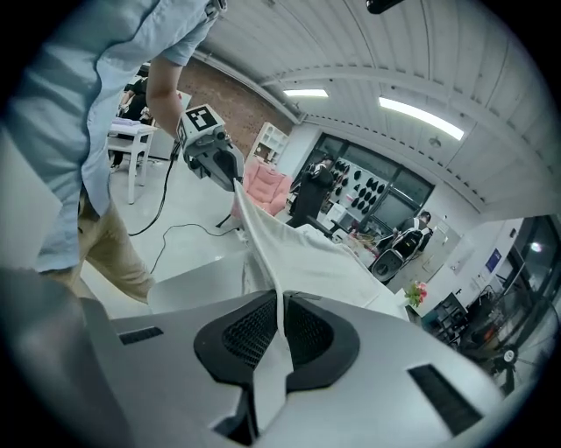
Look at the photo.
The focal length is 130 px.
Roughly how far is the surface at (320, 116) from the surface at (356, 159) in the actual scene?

roughly 181.4 cm

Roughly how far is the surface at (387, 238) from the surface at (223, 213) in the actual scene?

roughly 341.5 cm

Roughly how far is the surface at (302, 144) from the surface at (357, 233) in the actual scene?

roughly 326.4 cm

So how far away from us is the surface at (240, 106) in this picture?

roughly 284.7 cm

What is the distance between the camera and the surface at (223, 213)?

roughly 173.3 cm

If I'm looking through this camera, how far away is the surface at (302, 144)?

roughly 396.7 cm

